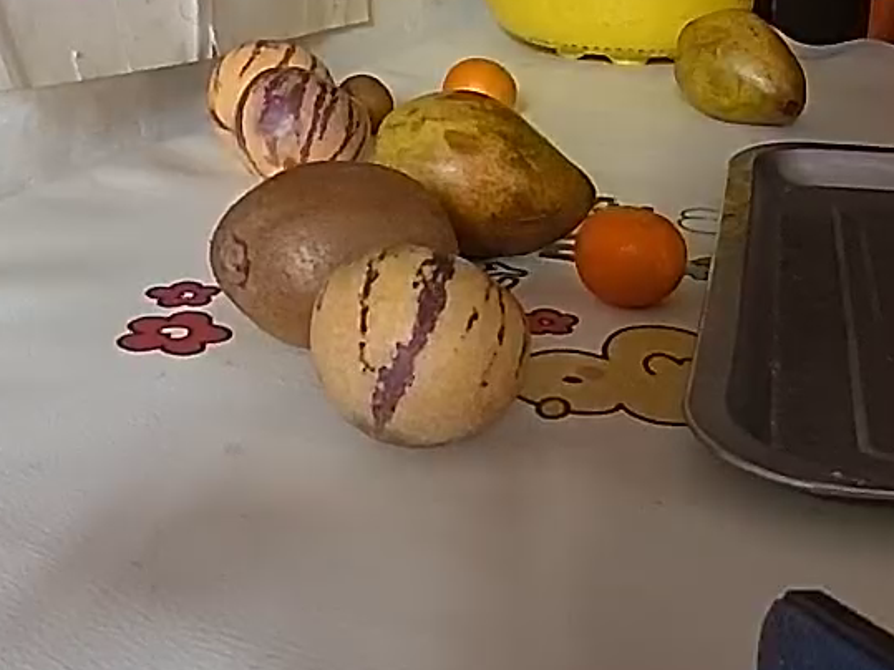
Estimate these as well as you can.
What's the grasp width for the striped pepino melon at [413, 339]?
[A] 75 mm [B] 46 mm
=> [B] 46 mm
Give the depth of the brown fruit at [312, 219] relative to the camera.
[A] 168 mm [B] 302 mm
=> [B] 302 mm
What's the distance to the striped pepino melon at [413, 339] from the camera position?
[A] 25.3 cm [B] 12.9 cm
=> [A] 25.3 cm
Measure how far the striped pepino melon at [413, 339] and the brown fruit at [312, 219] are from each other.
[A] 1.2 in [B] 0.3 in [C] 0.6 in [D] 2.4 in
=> [D] 2.4 in
